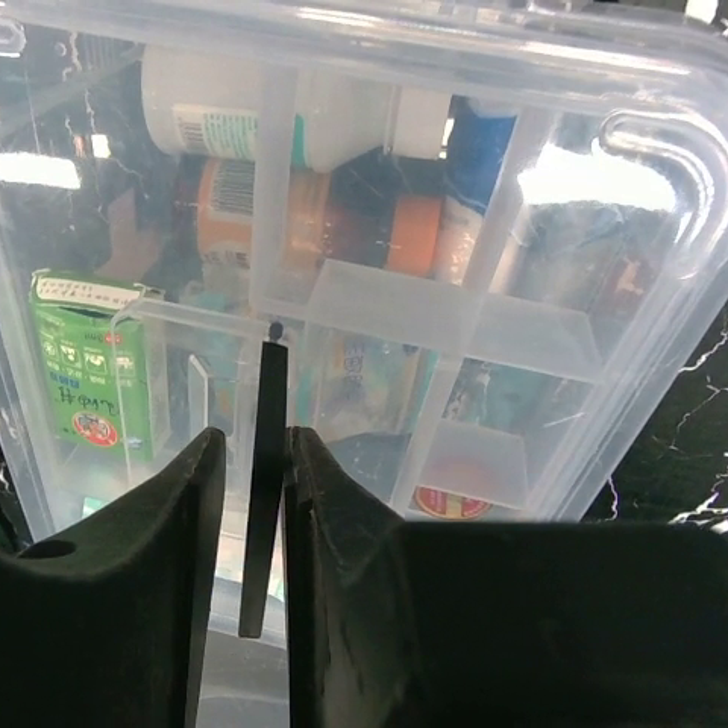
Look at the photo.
How much does the wrist need to advance for the fingertips to be even with the white bottle at (200, 99)?
A: 39 cm B: 14 cm C: 19 cm D: 27 cm
B
How much does the wrist need to advance for the fingertips to be even with the green box at (73, 304)? Round it.
3 cm
Horizontal alignment with the white bottle at (200, 99) requires moving which way, left or right?
A: left B: right
A
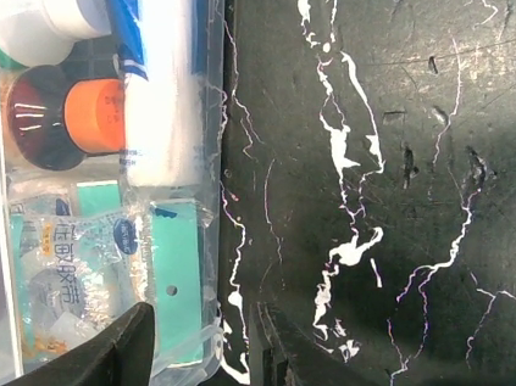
How much does the wrist need to advance for the fingertips to be even with the white bottle at (45, 5)?
A: 21 cm B: 5 cm C: 11 cm
C
Horizontal alignment with the white bottle at (45, 5) requires moving which way, left or right?
A: left B: right
A
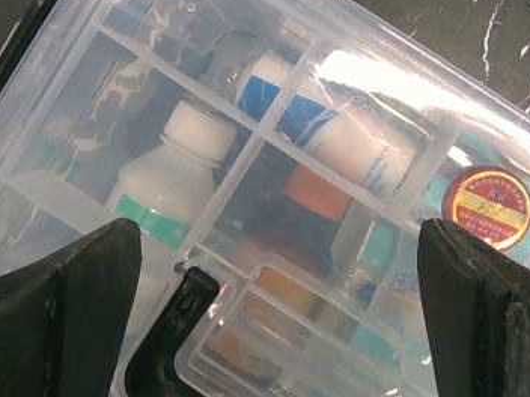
Horizontal alignment with the lid at (193, 128) requires moving which way, left or right?
A: left B: right
A
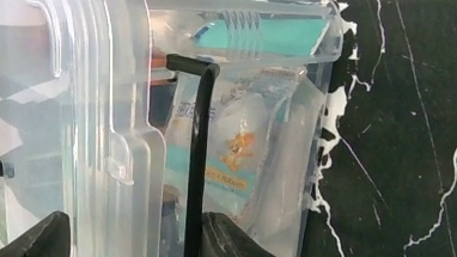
Horizontal alignment with the lid at (43, 78) requires moving which way, left or right?
A: left B: right
A
